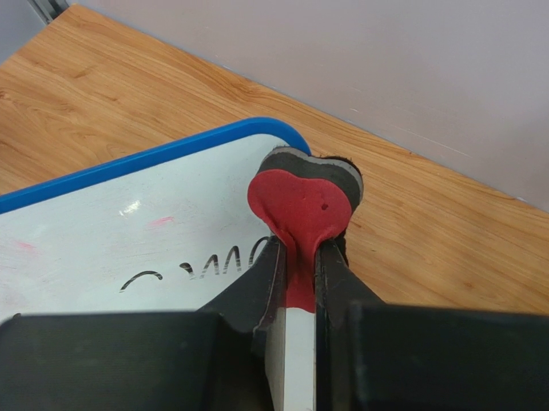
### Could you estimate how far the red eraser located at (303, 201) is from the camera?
0.122 meters

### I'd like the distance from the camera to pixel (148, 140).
0.387 meters

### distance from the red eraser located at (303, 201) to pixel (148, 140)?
0.306 meters

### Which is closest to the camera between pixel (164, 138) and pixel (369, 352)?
pixel (369, 352)

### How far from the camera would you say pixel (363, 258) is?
0.314 meters

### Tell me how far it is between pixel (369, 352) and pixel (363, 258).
0.291 meters

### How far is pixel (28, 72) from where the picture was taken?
0.443 meters

